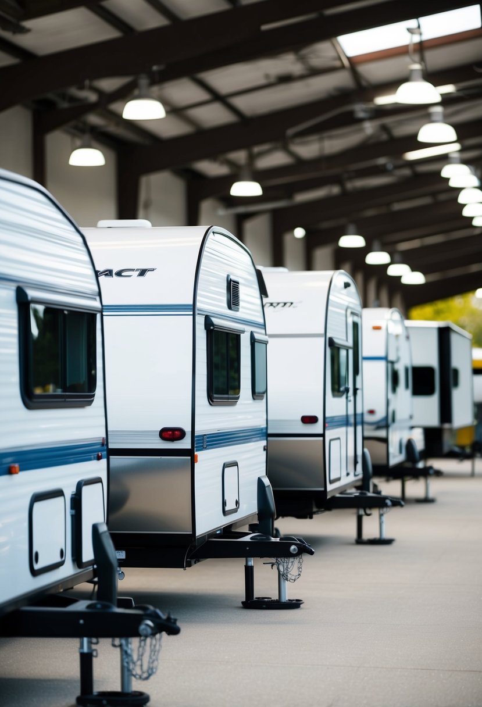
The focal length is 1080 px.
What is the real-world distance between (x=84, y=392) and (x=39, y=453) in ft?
2.17

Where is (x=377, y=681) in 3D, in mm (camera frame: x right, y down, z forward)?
(747, 1792, 5902)

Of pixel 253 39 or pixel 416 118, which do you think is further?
pixel 416 118

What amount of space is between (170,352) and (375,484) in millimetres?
5704

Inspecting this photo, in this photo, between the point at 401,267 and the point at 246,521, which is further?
the point at 401,267

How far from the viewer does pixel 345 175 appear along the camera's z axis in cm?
2533

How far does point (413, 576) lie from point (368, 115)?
1195 centimetres

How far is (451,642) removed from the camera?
271 inches

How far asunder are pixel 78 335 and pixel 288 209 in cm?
2154

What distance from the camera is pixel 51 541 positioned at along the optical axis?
5344 millimetres

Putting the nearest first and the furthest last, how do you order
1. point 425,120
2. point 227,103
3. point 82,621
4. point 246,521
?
1. point 82,621
2. point 246,521
3. point 227,103
4. point 425,120

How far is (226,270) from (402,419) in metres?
8.03

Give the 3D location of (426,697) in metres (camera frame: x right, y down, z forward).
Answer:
(0.96, 1.78, 5.58)

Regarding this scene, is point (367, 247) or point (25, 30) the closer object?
point (25, 30)

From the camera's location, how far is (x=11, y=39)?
44.4ft

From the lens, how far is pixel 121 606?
5.95 m

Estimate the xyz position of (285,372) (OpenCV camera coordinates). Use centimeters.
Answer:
(43, 18, 1033)

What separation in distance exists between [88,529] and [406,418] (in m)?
10.6

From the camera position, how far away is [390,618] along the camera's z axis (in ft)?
25.1

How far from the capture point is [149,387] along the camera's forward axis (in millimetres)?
7215

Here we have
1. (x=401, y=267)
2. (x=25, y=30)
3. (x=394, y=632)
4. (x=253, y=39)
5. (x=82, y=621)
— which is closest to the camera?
(x=82, y=621)

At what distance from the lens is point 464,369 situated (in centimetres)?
2088

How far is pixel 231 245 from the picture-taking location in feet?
27.1
